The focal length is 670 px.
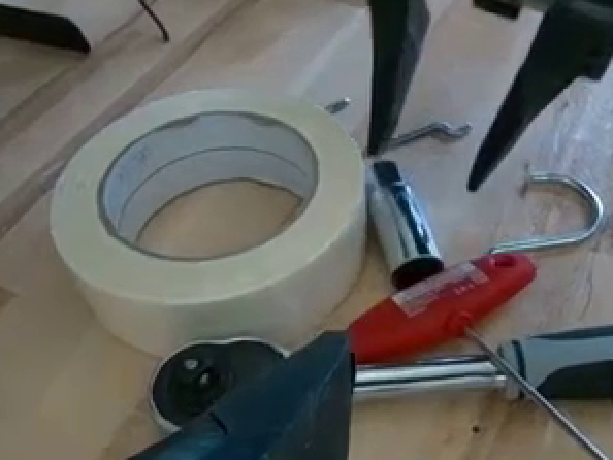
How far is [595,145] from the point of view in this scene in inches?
11.98

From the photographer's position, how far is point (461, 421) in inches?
8.60

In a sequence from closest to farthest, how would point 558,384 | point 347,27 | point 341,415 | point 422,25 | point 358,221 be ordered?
point 341,415 → point 558,384 → point 358,221 → point 422,25 → point 347,27

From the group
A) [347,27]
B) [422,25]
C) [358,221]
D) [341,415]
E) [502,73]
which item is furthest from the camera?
[347,27]

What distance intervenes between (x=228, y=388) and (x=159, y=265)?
48 mm

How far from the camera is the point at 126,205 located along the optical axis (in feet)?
0.891

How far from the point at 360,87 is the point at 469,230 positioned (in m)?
0.113

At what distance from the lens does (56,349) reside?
0.258 m

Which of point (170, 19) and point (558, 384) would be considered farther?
point (170, 19)

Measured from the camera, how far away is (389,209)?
269 millimetres

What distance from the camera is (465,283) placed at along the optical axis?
236mm

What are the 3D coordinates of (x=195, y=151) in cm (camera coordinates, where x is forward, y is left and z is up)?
(28.6, 4.5, 3.2)

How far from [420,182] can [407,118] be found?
1.84 inches

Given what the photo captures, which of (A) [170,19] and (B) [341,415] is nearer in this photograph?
(B) [341,415]

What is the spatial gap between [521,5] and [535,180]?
0.076m

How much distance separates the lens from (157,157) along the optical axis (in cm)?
28.1

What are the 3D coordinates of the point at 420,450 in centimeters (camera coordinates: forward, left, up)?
(21.3, -3.7, -7.2)

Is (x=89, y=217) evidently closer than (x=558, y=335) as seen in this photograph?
No

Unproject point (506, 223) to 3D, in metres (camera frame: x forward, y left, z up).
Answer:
(0.276, -0.086, 0.003)

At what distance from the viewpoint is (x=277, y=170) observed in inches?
11.76

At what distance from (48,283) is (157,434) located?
0.086 meters

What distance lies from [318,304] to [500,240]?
0.275ft

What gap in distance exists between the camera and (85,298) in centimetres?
24.9
